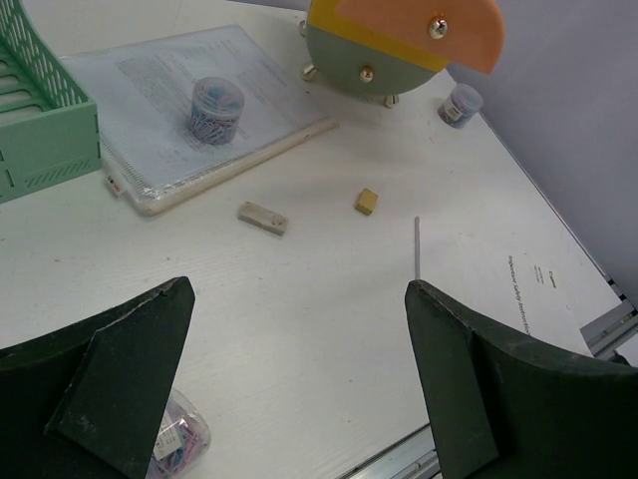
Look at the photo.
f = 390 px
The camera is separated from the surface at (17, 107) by 0.404 m.
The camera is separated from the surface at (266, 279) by 0.417 m.
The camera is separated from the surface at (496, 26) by 0.440 m.
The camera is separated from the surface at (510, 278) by 0.555 m.
